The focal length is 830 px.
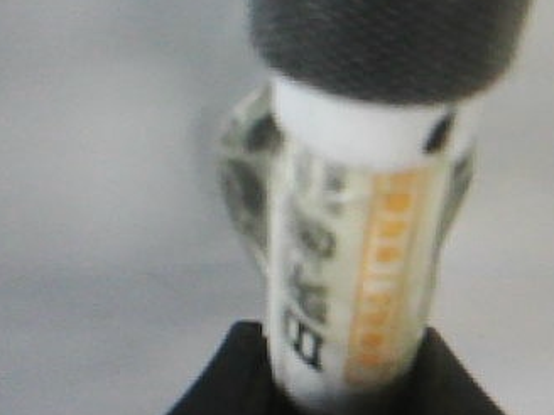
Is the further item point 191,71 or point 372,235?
point 191,71

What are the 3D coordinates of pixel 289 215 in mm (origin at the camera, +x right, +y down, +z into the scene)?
(1, 1, 87)

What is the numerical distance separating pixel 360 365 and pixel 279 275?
0.013 meters

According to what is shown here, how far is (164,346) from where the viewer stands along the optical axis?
0.169 m

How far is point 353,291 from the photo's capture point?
0.290 ft

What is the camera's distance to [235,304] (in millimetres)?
162

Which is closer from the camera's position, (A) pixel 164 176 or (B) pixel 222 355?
(B) pixel 222 355

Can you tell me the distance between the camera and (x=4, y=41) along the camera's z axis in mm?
120

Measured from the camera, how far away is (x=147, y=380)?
0.177 meters

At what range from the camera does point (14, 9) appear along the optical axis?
0.117 m

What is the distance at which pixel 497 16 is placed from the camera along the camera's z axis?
0.072m

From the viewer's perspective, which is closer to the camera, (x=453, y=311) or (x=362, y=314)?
(x=362, y=314)

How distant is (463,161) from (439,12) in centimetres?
2.2

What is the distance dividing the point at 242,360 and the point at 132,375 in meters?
0.078

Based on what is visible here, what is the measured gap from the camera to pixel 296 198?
0.085 meters

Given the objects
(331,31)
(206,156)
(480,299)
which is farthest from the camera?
(480,299)

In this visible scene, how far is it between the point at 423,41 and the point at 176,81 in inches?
2.39

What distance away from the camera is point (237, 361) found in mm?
103

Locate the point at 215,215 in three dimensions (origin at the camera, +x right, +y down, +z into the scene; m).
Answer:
(-0.011, 0.001, 0.145)

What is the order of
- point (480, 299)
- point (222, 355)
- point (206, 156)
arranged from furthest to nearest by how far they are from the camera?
point (480, 299)
point (206, 156)
point (222, 355)

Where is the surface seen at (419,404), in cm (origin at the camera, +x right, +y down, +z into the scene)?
(1.6, 2.2, 9.3)
